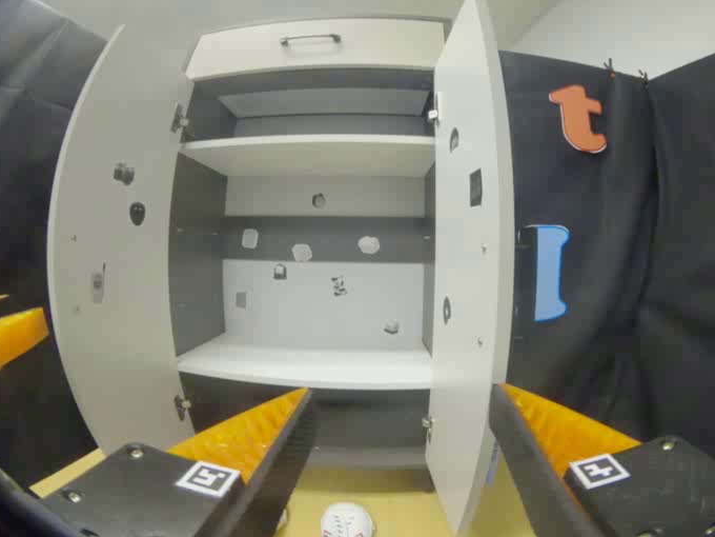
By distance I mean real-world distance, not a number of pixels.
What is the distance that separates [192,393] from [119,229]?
40.0cm

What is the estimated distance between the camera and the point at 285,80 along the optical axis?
1.847ft

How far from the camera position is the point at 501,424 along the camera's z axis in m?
0.128

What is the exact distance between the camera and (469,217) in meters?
0.341

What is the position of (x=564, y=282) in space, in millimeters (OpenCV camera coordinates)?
(587, 54, 836)

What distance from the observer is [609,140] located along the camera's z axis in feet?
2.560

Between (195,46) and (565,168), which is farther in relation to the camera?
(565,168)

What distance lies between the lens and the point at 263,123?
2.552 feet

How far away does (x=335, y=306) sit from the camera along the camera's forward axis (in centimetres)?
82.3

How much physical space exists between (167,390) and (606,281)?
3.726ft

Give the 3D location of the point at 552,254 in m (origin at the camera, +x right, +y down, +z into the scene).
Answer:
(0.544, -0.040, 0.833)

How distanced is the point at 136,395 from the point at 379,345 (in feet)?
1.881

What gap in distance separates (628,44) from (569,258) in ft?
3.921

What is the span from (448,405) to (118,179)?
1.900 feet

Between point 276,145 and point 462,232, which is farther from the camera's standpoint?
point 276,145

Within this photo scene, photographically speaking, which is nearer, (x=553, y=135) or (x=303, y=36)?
(x=303, y=36)

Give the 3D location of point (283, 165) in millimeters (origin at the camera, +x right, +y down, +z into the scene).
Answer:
(-170, -255, 710)

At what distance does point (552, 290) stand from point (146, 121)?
1.045 meters

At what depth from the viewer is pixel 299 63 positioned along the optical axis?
1.663ft

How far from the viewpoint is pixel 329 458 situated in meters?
0.574

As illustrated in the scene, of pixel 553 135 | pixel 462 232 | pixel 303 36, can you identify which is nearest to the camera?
pixel 462 232

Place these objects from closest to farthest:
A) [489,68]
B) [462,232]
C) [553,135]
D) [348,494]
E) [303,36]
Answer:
1. [489,68]
2. [462,232]
3. [303,36]
4. [348,494]
5. [553,135]

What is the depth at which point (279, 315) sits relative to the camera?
0.834 meters
